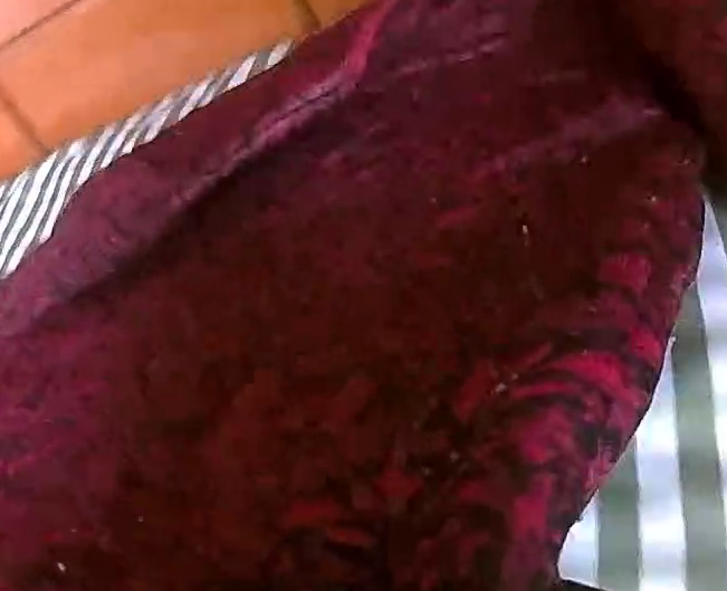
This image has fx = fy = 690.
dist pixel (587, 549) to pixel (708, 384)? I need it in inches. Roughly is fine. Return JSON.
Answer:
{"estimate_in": 3}
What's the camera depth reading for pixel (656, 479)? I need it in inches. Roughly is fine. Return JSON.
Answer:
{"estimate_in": 8}
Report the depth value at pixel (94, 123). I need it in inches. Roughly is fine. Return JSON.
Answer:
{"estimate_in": 27}
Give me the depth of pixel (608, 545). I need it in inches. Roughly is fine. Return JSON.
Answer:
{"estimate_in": 8}
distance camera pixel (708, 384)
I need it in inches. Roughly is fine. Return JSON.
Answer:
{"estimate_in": 9}
